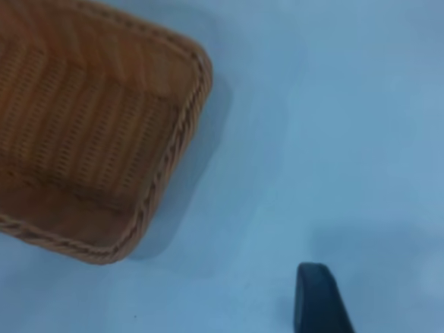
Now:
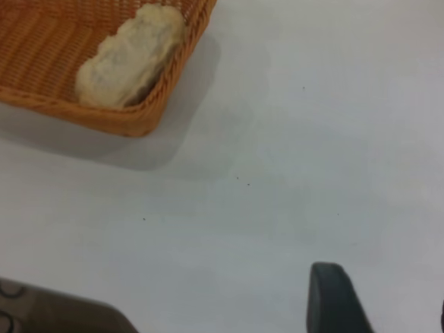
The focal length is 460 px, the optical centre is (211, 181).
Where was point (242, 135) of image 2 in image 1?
[245, 224]
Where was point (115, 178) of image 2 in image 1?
[109, 268]
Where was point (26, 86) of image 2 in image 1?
[14, 157]
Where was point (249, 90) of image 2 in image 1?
[259, 162]
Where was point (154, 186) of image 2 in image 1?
[148, 281]
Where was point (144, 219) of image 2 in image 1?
[137, 319]
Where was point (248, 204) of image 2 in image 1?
[245, 312]
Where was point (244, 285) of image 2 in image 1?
out of view
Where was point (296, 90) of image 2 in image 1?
[315, 166]
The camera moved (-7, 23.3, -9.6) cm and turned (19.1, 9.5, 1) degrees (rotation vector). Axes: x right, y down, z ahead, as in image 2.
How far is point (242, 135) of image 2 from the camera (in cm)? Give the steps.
Match in image 1: (245, 224)
Lens distortion: small
Without the rotation = (245, 224) rotated by (-19.1, -9.5, -1) degrees = (170, 391)
Disparity in y = 391 − 135 = 256 px
Pixels from centre = 391 − 181 = 210 px
Depth = (focal length × move down − pixels from centre × move ahead) ÷ disparity = (460 × 23.3 − 210 × (-9.6)) ÷ 256 = (10718 − (-2016)) ÷ 256 = 12734 ÷ 256 = 49.7 cm
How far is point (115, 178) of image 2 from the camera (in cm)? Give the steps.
Match in image 1: (109, 268)
Lens distortion: small
Without the rotation = (109, 268) rotated by (-19.1, -9.5, -1) degrees = (7, 459)
Disparity in y = 459 − 178 = 281 px
Pixels from centre = 459 − 181 = 278 px
Depth = (focal length × move down − pixels from centre × move ahead) ÷ disparity = (460 × 23.3 − 278 × (-9.6)) ÷ 281 = (10718 − (-2668.8)) ÷ 281 = 13386.8 ÷ 281 = 47.6 cm
